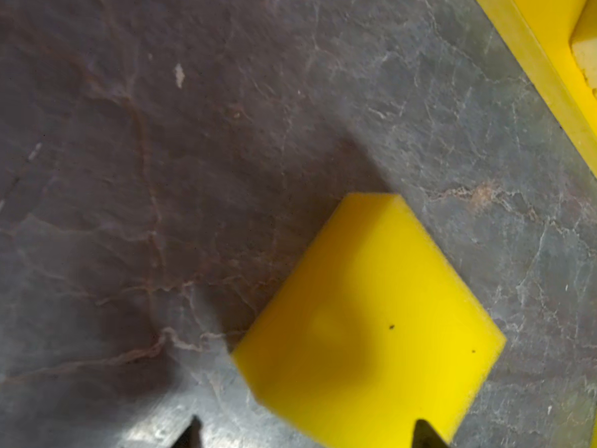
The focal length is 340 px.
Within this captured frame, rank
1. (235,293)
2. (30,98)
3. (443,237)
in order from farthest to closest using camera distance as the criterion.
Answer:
(443,237) → (235,293) → (30,98)

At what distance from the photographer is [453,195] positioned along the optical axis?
15.7 cm

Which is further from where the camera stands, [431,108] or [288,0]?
[431,108]

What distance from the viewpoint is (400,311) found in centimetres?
10.7

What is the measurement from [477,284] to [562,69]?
104 millimetres

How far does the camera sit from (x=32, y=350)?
0.294ft

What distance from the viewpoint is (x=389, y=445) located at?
0.363 feet

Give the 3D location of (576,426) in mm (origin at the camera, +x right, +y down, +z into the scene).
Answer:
(210, 143, 242)

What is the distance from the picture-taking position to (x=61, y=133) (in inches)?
3.52

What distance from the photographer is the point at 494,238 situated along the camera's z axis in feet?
0.570

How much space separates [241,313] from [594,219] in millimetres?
242

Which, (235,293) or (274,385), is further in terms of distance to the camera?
(235,293)

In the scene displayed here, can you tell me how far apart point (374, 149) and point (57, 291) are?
11.2cm

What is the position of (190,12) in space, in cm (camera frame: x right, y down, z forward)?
(-3.0, -5.5, 10.1)

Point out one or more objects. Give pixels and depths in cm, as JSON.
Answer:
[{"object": "floor", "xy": [37, 156], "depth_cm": 8.8}]

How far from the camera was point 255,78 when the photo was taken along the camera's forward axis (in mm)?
111

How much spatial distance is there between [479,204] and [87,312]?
16.7cm

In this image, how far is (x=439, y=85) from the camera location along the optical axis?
14.6 cm
